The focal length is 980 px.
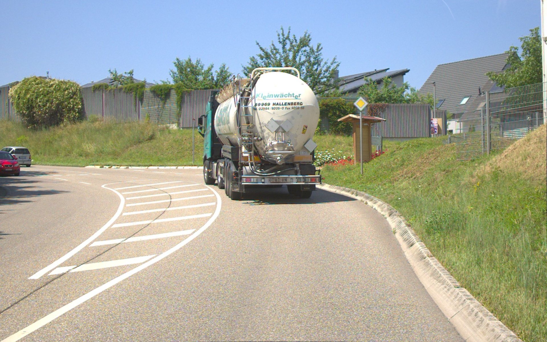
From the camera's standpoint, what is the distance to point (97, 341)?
8.18m

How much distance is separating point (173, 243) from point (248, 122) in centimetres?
1059

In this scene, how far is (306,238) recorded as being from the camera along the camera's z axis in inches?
709

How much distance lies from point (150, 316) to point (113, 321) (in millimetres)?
485

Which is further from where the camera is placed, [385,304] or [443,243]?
[443,243]

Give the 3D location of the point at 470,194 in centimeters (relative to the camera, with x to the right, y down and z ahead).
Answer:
(344, 46, 1686)

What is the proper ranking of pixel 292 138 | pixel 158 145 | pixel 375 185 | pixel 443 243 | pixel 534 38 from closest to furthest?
pixel 443 243
pixel 292 138
pixel 375 185
pixel 534 38
pixel 158 145

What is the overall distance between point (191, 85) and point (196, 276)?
65671 mm

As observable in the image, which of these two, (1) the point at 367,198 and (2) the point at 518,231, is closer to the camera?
(2) the point at 518,231

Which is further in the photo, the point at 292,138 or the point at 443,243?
the point at 292,138

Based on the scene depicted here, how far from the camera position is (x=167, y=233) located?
747 inches

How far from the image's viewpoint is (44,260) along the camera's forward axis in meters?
14.2

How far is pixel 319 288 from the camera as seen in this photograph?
448 inches

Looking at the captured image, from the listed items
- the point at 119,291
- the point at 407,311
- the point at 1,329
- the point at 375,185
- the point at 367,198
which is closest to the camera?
the point at 1,329

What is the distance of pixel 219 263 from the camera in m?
13.9

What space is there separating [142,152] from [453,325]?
219 feet

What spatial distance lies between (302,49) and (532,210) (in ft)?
221

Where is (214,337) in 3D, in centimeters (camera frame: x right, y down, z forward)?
(-50, 145, 839)

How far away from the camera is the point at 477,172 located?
2243 centimetres

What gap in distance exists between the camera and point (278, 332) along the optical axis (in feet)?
28.2

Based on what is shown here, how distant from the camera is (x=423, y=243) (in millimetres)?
15426

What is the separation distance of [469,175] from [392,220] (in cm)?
236

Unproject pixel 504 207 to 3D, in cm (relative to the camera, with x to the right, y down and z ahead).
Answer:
(353, 60, 1478)
